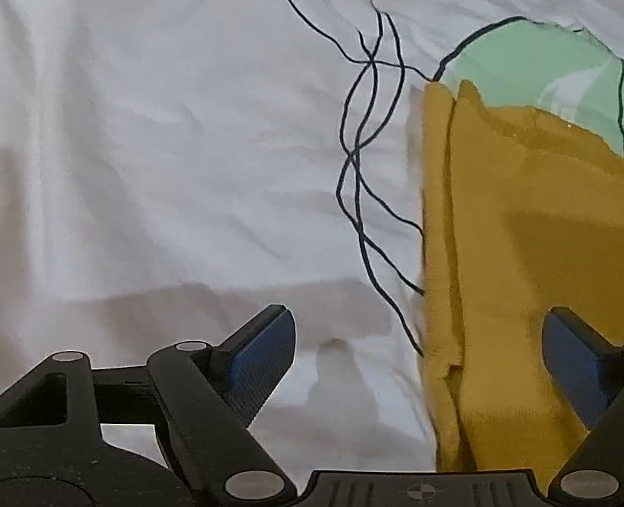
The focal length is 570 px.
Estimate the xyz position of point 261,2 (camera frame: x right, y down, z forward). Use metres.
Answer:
(-0.028, -0.118, 0.253)

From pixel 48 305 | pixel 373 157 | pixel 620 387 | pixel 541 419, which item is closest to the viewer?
pixel 620 387

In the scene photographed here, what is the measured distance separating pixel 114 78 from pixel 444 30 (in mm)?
184

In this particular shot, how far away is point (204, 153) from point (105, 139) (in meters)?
0.037

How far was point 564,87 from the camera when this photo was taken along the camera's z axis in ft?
0.991

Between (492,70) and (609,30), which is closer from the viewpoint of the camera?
(492,70)

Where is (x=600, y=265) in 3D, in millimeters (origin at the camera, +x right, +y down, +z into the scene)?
(129, 8, 233)

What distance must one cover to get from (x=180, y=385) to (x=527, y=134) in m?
0.234

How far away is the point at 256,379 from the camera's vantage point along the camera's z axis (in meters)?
0.123

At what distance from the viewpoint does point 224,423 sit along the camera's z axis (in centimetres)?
8.1

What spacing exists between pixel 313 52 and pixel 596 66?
190 mm

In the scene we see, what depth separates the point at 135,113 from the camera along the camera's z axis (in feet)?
0.661

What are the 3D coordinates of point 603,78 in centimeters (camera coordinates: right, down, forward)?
(18.2, -10.9, 31.1)

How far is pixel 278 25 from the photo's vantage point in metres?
0.250

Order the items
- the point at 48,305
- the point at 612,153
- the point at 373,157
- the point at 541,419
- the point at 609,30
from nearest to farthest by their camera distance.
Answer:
the point at 48,305
the point at 541,419
the point at 373,157
the point at 612,153
the point at 609,30

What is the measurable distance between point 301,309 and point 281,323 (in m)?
0.045

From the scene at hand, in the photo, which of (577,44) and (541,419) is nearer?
(541,419)

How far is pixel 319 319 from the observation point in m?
0.184

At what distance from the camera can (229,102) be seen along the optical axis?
22.0cm

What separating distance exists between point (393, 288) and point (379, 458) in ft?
0.204

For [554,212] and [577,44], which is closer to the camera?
[554,212]

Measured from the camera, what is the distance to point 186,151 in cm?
20.1

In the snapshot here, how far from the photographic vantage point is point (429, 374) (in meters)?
0.184
